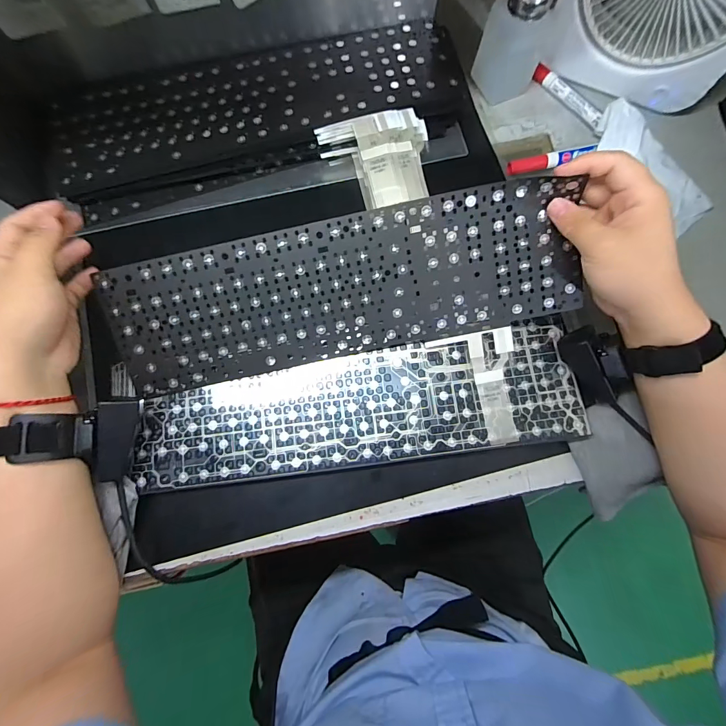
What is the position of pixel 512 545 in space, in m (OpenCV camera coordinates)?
(0.241, 0.294, 0.579)

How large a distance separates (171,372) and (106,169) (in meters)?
0.240

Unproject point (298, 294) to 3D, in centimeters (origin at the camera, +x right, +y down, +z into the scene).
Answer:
(-5.9, -6.3, 33.0)

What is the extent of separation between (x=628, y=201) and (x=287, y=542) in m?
0.401

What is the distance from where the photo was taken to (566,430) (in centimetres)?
33.7

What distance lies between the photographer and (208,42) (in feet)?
1.382

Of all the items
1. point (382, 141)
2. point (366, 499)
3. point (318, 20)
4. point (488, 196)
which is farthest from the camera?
point (318, 20)

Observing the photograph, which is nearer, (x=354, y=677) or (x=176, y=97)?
(x=354, y=677)

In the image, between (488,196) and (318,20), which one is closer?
(488,196)

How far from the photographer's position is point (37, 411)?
0.891 ft

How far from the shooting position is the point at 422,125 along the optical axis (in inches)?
15.37

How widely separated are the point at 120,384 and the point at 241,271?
0.563 feet

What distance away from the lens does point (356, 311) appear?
336 mm

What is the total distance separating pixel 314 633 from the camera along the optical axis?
0.483 meters

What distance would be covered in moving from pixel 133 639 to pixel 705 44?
1076mm

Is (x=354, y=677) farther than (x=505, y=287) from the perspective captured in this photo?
Yes

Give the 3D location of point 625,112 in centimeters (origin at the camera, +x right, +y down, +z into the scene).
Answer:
(28.9, -27.5, 39.6)

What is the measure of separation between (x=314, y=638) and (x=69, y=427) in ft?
1.333

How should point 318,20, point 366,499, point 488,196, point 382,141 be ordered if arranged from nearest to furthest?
point 488,196 < point 366,499 < point 382,141 < point 318,20

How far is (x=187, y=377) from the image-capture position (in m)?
0.348

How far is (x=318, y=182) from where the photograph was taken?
0.411 m

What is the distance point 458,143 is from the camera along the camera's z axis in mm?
420

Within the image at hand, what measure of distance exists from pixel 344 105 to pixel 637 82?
0.340 meters
